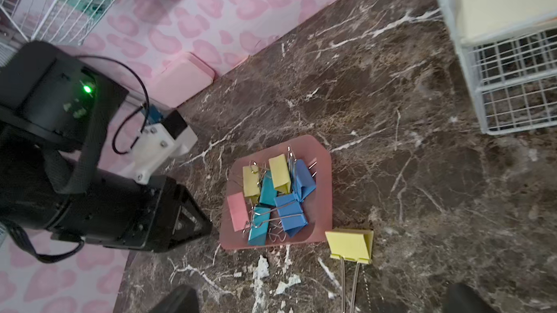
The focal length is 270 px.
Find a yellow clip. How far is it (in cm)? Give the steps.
Pixel: (350, 243)
Edges: (328, 243), (372, 247)
Apparent size = sqrt((372 - 328)^2 + (247 - 243)^2) = 44 px
Physical size ≈ 5.2 cm
Depth = focal length * physical size / apparent size = 270 * 5.2 / 44 = 31.9 cm
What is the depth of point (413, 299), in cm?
26.1
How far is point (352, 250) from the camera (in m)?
0.302
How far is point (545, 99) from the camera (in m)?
0.246
